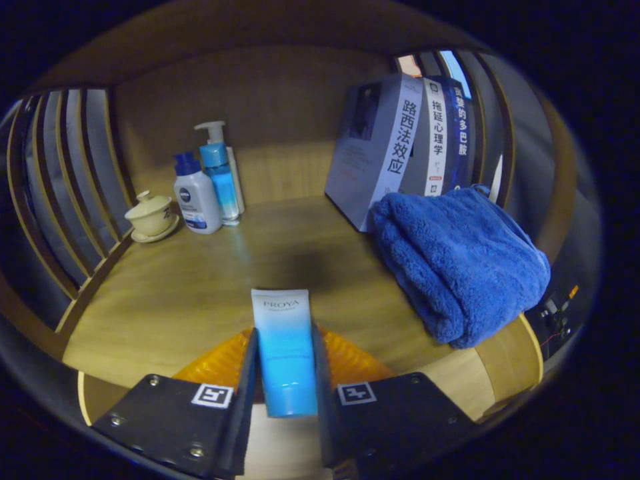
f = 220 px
foreground pick, the folded blue towel at <456, 267> vs the lidded cup at <149, 215> = folded blue towel
distant one of the countertop at <177, 293>, the blue tube at <283, 347> = countertop
farther one between the spot at <220, 247> and the spot at <386, 348> = spot at <220, 247>
depth to the spot at <159, 189> (inches) = 12.2
the spot at <159, 189> to the spot at <220, 247> dist (inches) = 8.1
